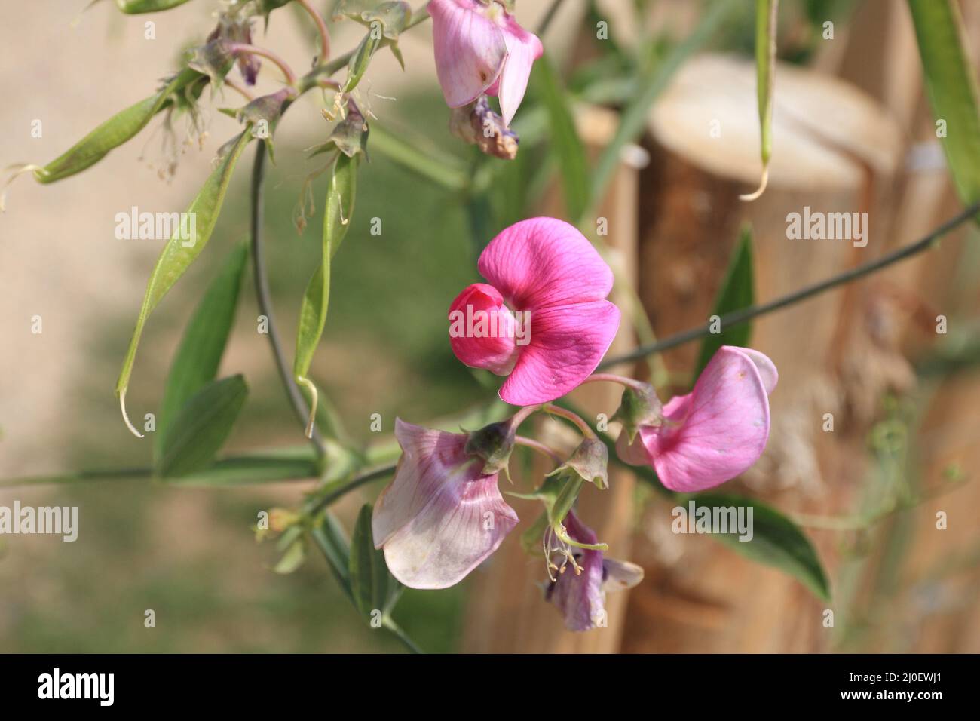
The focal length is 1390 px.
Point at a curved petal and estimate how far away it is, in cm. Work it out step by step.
Pixel: (712, 426)
Edges: (667, 486), (754, 364)
Span in the image = √((754 - 667)² + (486 - 364)²) = 150 px
True span ≈ 2.2 cm
Distance = focal length · true span / span in the image = 1390 · 2.2 / 150 = 20.4 cm
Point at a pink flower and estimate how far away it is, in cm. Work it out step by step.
Pixel: (537, 312)
Edges: (512, 402), (561, 222)
Span in the image = √((561 - 512)² + (402 - 222)²) = 187 px
True span ≈ 2.8 cm
Distance = focal length · true span / span in the image = 1390 · 2.8 / 187 = 20.8 cm
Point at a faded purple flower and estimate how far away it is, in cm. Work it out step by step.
Pixel: (438, 509)
Edges: (438, 587), (440, 431)
Span in the image = √((440 - 438)² + (587 - 431)²) = 156 px
True span ≈ 2.3 cm
Distance = focal length · true span / span in the image = 1390 · 2.3 / 156 = 20.5 cm
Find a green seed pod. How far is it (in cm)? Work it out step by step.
Pixel: (114, 131)
Edges: (38, 180), (199, 72)
Span in the image = √((199 - 38)² + (180 - 72)²) = 194 px
True span ≈ 2.9 cm
Distance = focal length · true span / span in the image = 1390 · 2.9 / 194 = 20.8 cm
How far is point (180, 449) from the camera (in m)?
0.268
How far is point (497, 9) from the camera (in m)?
0.207
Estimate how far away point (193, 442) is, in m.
0.267
